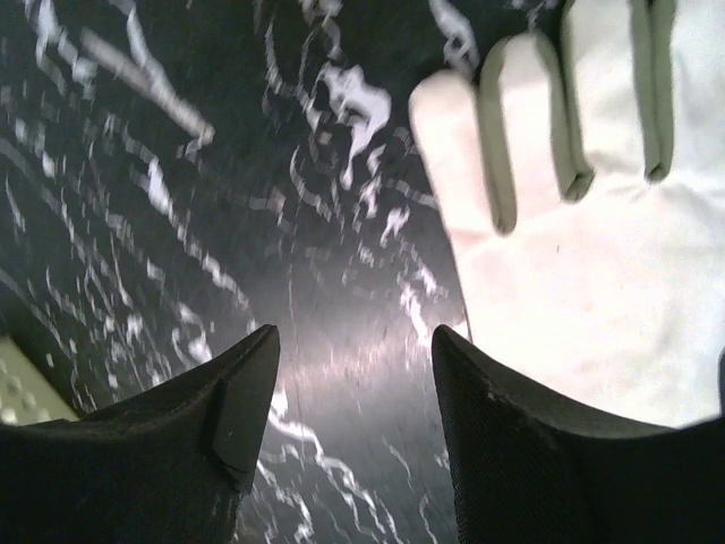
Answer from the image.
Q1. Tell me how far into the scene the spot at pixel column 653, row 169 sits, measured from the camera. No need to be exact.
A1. Approximately 0.20 metres.

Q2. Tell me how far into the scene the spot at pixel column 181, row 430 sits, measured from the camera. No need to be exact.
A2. Approximately 0.07 metres.

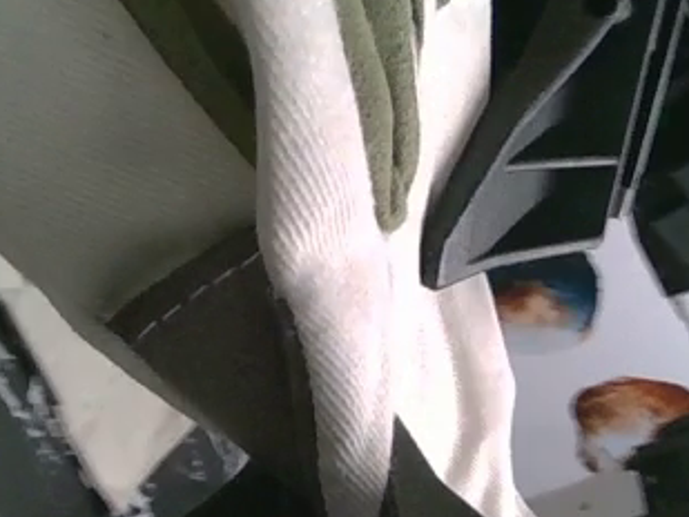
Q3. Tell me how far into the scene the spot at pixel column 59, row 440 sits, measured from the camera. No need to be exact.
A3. Approximately 0.54 metres.

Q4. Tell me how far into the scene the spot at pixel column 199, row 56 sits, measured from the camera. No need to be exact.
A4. Approximately 0.12 metres.

